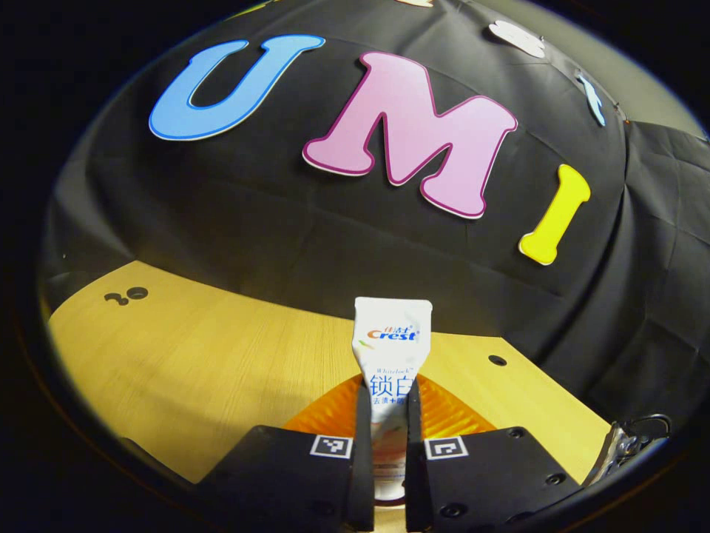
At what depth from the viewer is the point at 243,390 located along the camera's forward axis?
0.771ft

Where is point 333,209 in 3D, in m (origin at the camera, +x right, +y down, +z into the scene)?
(-0.038, -0.110, 0.391)

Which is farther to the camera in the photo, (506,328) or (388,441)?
(506,328)

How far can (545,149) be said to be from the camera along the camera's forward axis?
348 millimetres

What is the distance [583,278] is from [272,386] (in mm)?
854

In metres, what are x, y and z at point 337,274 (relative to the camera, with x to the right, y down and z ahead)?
(-0.033, 0.016, 0.446)

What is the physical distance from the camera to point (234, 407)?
202 mm

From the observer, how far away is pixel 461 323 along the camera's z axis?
528 mm

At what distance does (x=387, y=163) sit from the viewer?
1.176 ft

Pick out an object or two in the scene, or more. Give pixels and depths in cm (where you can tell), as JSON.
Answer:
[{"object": "wooden desktop", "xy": [216, 370], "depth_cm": 24.8}, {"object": "black booth wall", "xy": [275, 215], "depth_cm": 38.8}, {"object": "metal clip", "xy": [626, 444]}, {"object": "toothpaste", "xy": [390, 348], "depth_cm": 12.9}]

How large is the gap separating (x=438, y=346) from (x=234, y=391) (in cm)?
42.1

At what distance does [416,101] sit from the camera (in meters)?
0.309

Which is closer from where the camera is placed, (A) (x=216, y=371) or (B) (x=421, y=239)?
(A) (x=216, y=371)

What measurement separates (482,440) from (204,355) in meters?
0.342

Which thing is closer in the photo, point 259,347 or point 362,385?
point 362,385

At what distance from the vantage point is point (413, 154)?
35.4cm

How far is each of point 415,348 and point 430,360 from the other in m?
0.343

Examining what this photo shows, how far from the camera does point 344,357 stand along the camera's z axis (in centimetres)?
36.9
